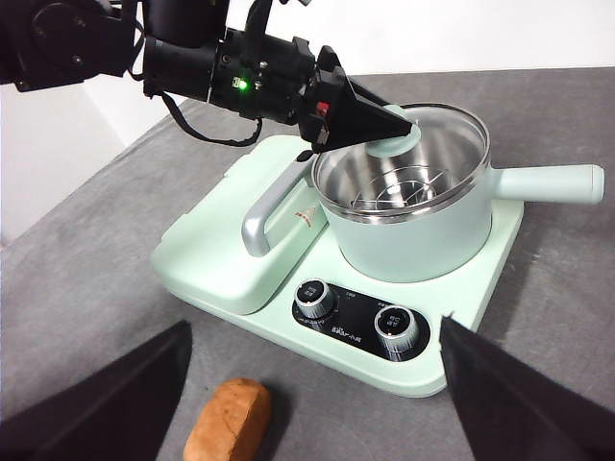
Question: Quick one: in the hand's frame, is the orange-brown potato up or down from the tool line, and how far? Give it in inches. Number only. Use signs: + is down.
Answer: 8.2

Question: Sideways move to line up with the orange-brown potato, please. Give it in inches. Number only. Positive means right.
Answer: -2.9

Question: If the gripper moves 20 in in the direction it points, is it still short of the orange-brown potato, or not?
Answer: No

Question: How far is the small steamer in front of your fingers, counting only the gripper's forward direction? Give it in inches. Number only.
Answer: 8.8

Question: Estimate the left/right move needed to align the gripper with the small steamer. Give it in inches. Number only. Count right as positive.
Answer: 3.2

